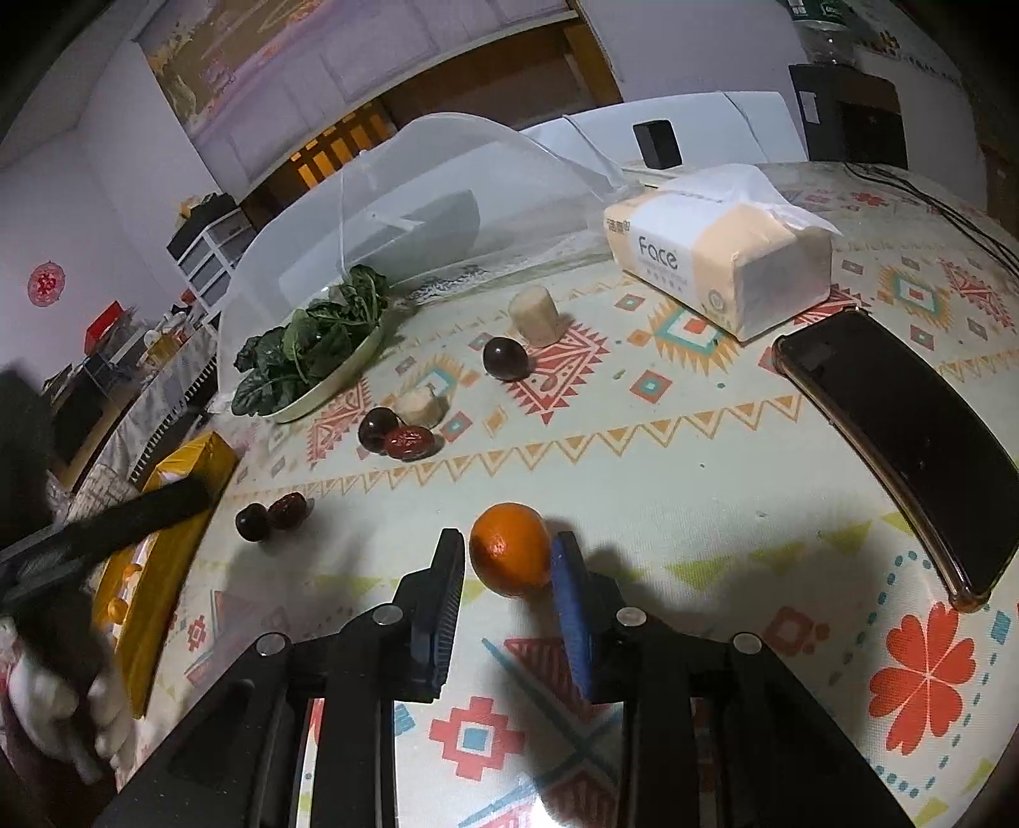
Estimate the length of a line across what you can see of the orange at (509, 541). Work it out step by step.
Physical size ≈ 3.2 cm
Edge pixels: (509, 502), (509, 597)
Apparent size = 597 - 502 = 95 px
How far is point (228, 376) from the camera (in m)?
0.532
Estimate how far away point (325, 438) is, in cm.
29.6
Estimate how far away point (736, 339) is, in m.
0.184
